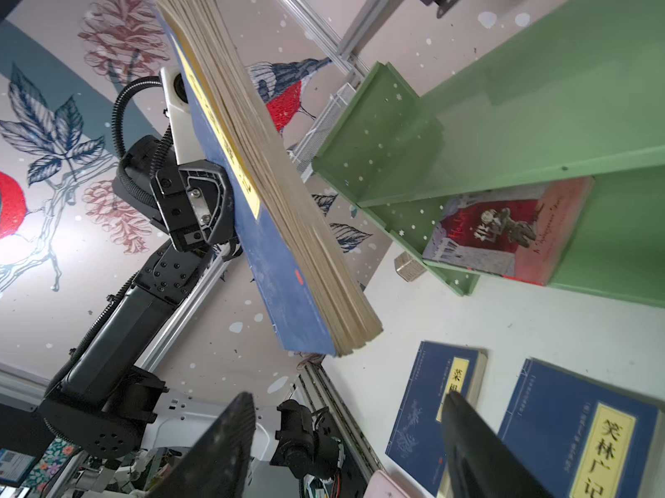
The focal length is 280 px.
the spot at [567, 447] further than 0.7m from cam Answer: No.
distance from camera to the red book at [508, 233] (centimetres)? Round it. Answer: 33cm.
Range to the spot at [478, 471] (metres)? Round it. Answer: 0.07m.
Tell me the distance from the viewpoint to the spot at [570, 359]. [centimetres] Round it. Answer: 33cm.
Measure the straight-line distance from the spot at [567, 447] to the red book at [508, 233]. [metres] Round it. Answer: 0.22m.
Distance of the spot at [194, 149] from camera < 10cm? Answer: No.
